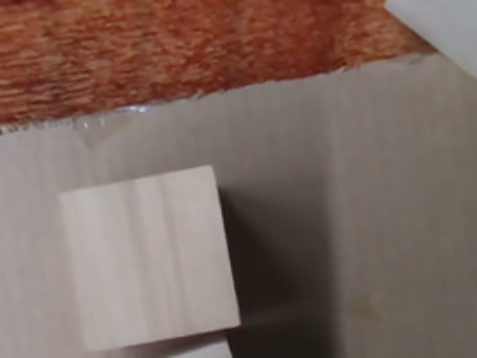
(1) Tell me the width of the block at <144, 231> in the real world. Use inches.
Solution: About 2.2 in, judging by the image.
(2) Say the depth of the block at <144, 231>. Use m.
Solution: It's 0.291 m away.
